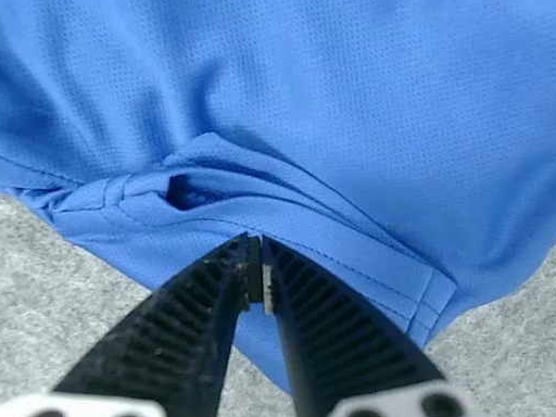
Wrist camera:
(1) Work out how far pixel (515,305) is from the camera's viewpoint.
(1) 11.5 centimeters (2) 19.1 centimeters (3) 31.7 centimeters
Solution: 2
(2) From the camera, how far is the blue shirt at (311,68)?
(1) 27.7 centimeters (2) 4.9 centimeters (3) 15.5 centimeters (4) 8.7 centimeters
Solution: 3
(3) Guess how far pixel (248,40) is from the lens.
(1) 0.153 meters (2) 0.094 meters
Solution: 1
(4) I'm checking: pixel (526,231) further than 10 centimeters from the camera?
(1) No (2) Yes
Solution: 2
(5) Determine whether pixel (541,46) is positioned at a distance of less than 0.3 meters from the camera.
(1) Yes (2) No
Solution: 1
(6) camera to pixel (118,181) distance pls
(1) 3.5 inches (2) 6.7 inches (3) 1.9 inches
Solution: 2
